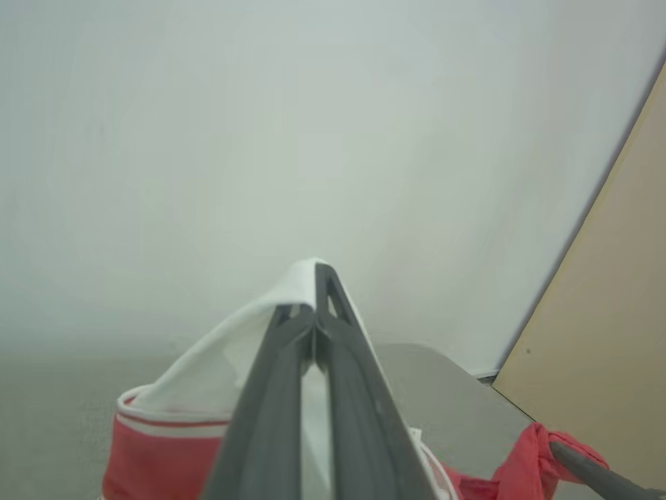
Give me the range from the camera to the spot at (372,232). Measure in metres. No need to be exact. 0.77 metres
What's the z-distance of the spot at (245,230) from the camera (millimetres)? 595 millimetres
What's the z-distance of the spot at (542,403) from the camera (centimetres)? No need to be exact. 138 centimetres
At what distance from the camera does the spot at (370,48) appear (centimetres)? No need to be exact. 60 centimetres
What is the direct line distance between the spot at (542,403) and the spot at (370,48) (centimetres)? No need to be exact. 143 centimetres
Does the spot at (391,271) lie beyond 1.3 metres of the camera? nope
